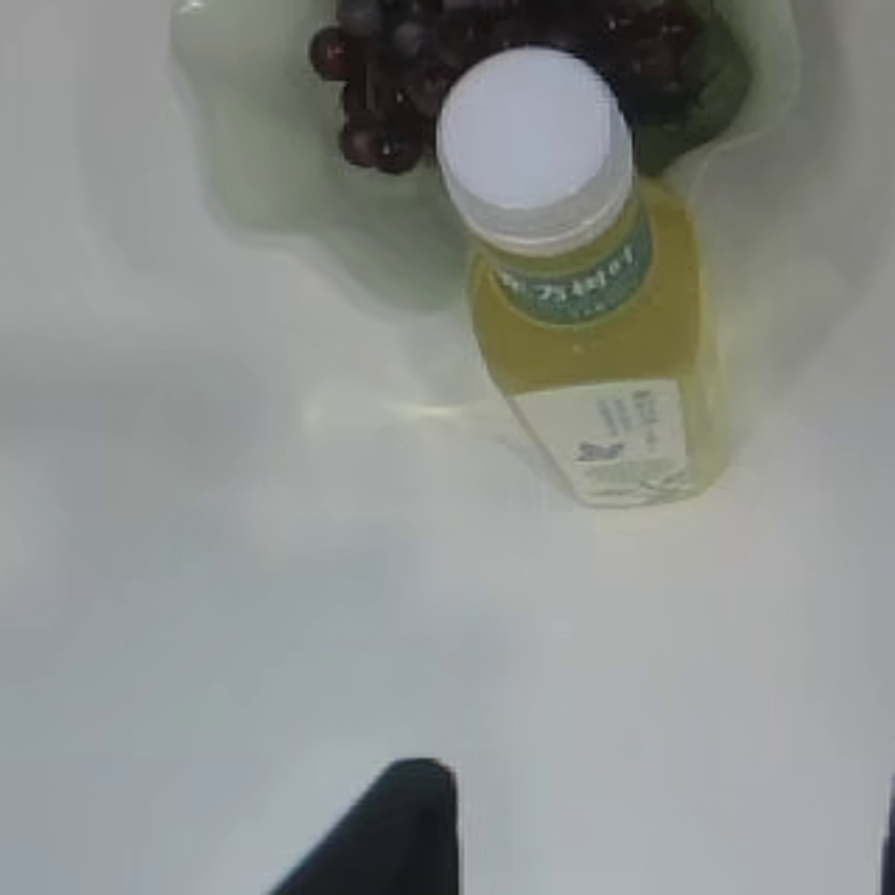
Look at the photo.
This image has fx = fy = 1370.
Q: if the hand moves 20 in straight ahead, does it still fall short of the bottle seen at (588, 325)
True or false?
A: False
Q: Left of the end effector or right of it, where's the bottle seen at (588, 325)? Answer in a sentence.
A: The side of the gripper that the bottle seen at (588, 325) is on is the left.
